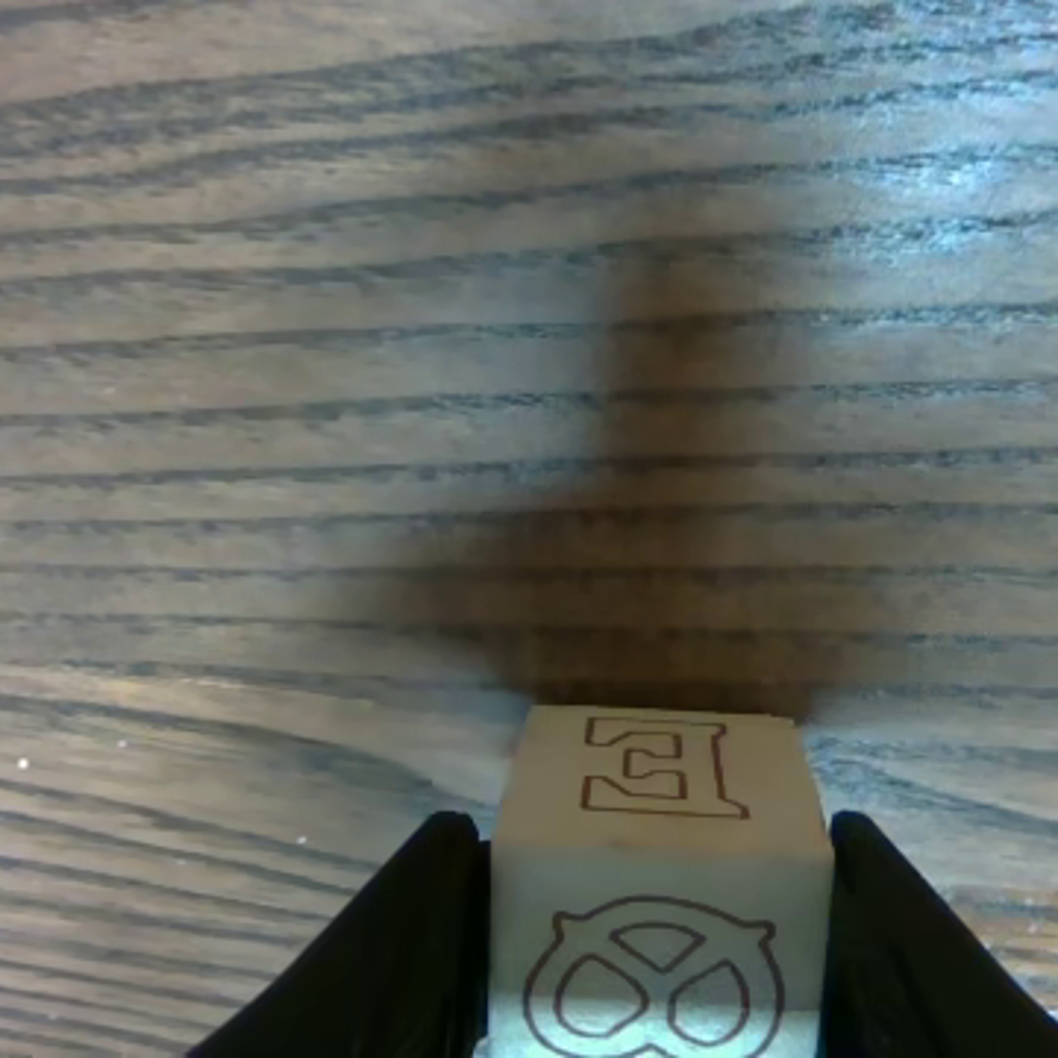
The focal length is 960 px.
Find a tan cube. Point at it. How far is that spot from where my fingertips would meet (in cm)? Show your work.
Where the fingertips would meet: at (613, 869), depth ≈ 9.5 cm
Tan cube: at (662, 862), depth ≈ 8.2 cm
Forward = object depth - fingertip depth = 8.2 - 9.5 = -1.3 cm
Right of the fingertips ≈ 0.4 cm
Down from the fingertips ≈ -0.5 cm
Total distance = sqrt(forward^2 + right^2 + down^2) = sqrt((-1.3)^2 + 0.4^2 + (-0.5)^2) = 1.4 cm
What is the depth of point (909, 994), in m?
0.07
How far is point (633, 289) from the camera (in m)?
0.10
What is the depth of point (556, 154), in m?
0.10
